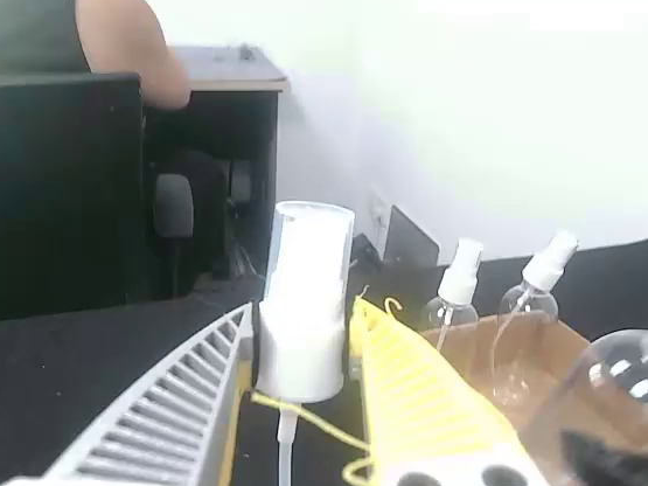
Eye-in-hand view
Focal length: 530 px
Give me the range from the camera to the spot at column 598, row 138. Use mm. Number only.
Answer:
876
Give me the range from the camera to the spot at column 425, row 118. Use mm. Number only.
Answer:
1375
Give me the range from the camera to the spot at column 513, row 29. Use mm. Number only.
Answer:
1032
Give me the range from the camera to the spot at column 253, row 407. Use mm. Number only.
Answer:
439
